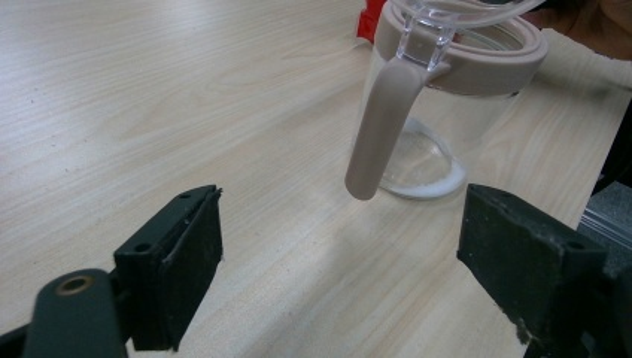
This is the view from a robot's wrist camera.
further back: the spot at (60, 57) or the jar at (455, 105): spot at (60, 57)
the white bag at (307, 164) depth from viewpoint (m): Not in this picture.
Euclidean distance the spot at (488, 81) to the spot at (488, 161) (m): 0.112
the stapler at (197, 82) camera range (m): Stapler not found.
